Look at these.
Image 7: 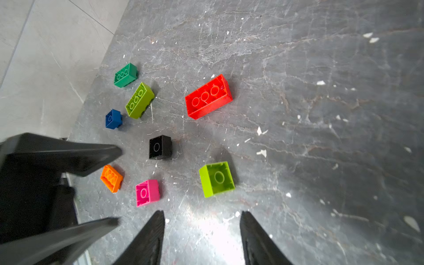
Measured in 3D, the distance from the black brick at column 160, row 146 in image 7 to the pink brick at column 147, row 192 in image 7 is 6.8 centimeters.
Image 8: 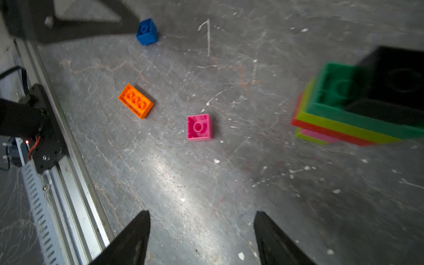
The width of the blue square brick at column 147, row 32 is 4.0 centimeters.
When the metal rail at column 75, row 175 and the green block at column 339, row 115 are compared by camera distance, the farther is the metal rail.
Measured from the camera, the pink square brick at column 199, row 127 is 21.2 centimeters away.
